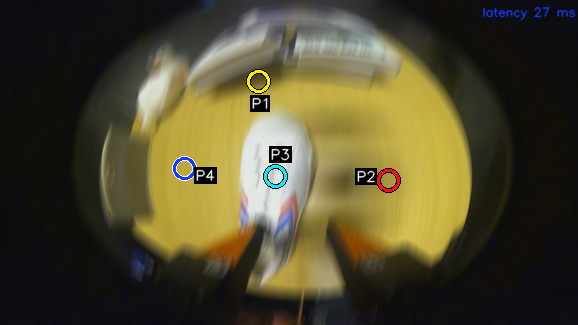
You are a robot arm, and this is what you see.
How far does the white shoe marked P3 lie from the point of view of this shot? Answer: 0.154 metres
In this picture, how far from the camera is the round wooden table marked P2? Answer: 0.178 metres
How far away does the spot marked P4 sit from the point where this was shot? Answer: 0.246 metres
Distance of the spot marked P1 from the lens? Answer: 0.228 metres
